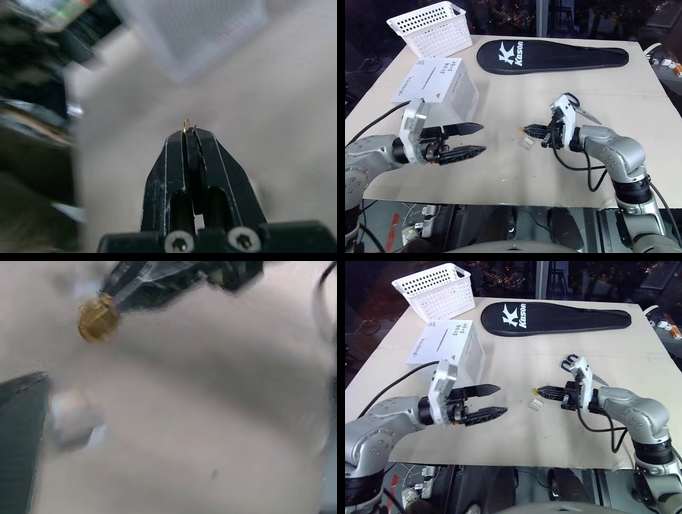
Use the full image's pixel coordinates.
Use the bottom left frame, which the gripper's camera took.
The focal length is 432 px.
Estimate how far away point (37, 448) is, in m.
0.091
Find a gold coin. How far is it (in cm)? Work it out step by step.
Pixel: (96, 321)
Edge pixels: (98, 296), (98, 342)
Apparent span = 342 - 296 = 46 px
True span: about 2.2 cm
Distance = focal length * true span / apparent span = 432 * 2.2 / 46 = 20.7 cm
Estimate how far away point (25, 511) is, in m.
0.082
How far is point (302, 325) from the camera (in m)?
0.426
